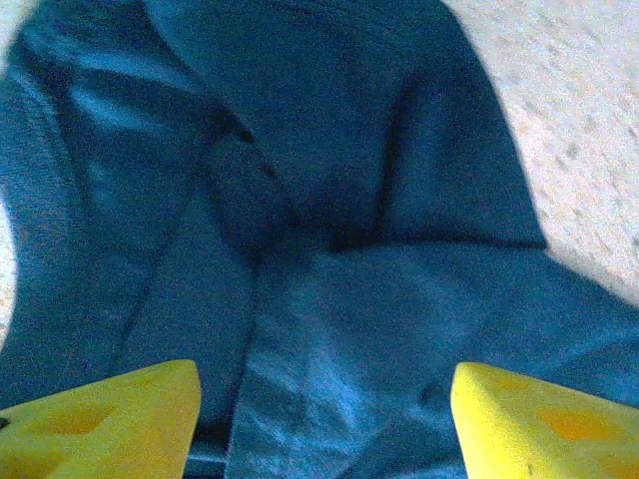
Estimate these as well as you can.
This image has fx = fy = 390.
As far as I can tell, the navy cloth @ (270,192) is 142 millimetres from the camera.
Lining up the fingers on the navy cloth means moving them 21 millimetres to the left and 23 millimetres up.
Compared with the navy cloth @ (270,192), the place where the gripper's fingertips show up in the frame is lower.
